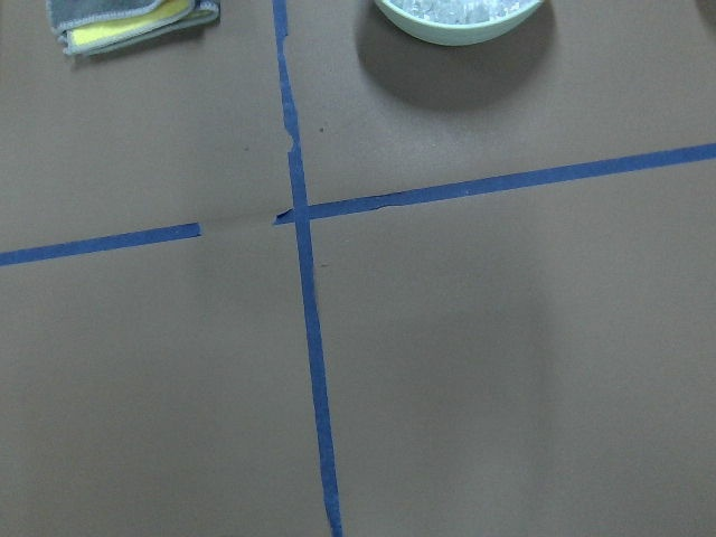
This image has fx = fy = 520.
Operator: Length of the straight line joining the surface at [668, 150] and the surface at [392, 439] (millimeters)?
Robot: About 259mm.
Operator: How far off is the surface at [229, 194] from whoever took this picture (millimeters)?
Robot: About 363mm.
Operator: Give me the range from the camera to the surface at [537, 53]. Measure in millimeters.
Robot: About 352mm.
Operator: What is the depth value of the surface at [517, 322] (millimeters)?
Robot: About 332mm.
